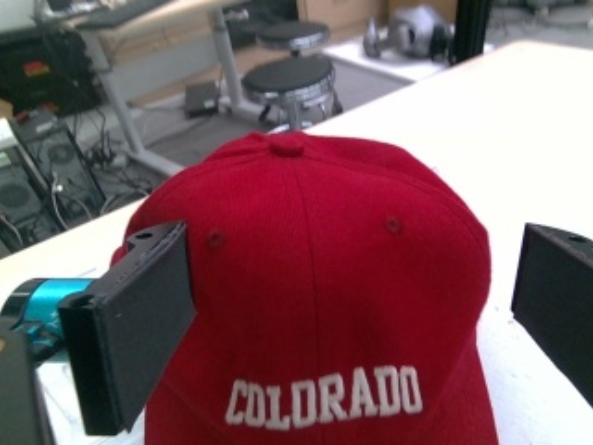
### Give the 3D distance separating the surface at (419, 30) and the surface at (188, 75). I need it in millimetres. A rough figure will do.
1330 mm or so.

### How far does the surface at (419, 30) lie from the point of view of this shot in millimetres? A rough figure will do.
About 2266 mm from the camera.

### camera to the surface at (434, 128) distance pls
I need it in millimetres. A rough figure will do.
476 mm.

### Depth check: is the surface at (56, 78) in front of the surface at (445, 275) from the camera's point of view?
No

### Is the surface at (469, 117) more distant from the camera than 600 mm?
No

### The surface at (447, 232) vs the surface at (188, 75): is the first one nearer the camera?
Yes

